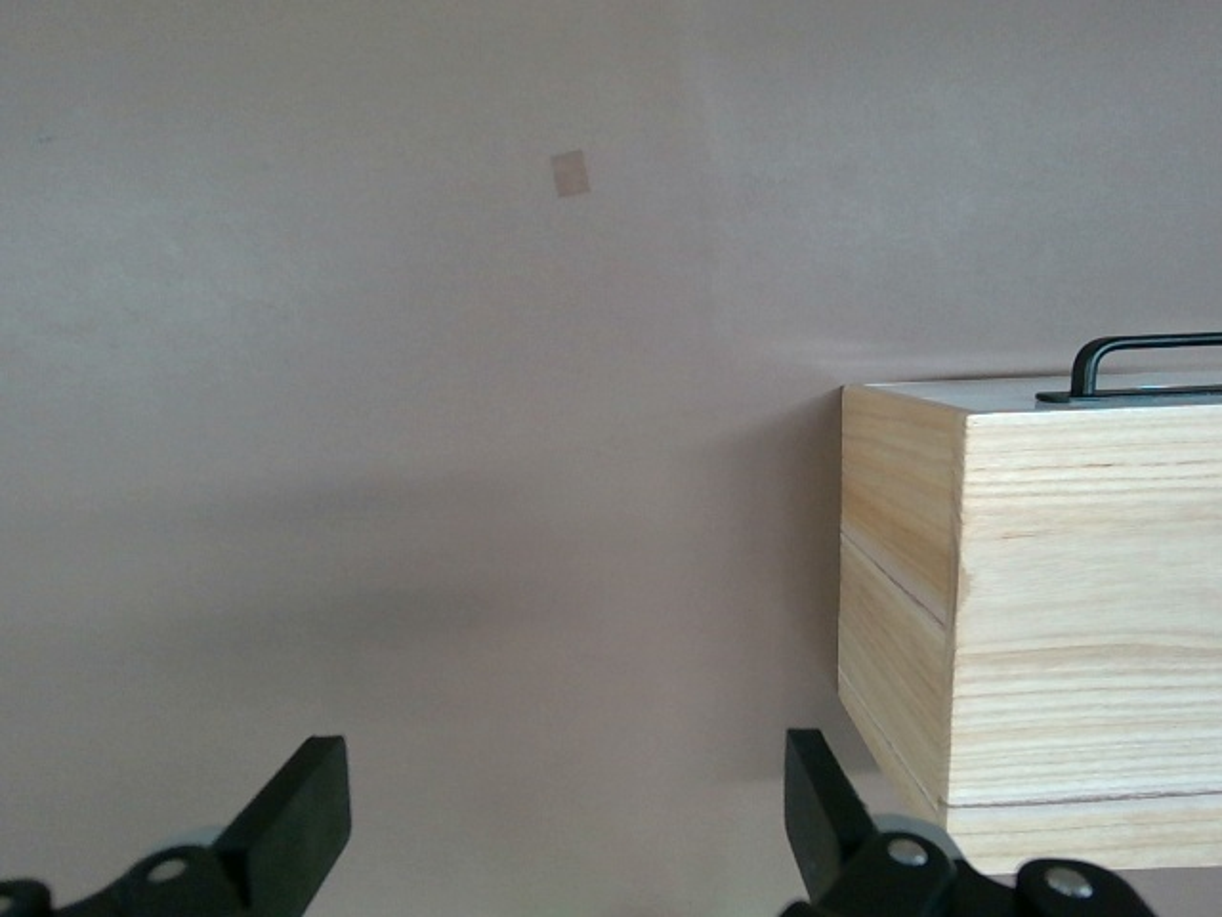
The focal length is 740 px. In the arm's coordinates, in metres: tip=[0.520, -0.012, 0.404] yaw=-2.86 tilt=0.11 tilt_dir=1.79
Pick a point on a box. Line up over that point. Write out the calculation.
Box: at (1068, 631)
Where the gripper would land: (606, 444)
Gap right in the image: about 0.239 m
Gap up in the image: about -0.068 m
Image right, in the arm's axes = (cos(yaw), sin(yaw)) = (cos(-2.86), sin(-2.86)) = (-0.961, -0.278)
Image up, in the arm's axes = (-sin(yaw), cos(yaw)) = (0.278, -0.961)
Move = gap right * image right + gap up * image up = 0.239 * (-0.961, -0.278) + (-0.068) * (0.278, -0.961) = (-0.249, -0.001) m
Target = tip + move = (0.520, -0.012) + (-0.249, -0.001) = (0.271, -0.013) m
Length of the move = sqrt((-0.249)^2 + (-0.001)^2) = 0.249 m
Lined up before moving (within 0.02 m)? 0.249 >= 0.02, so no
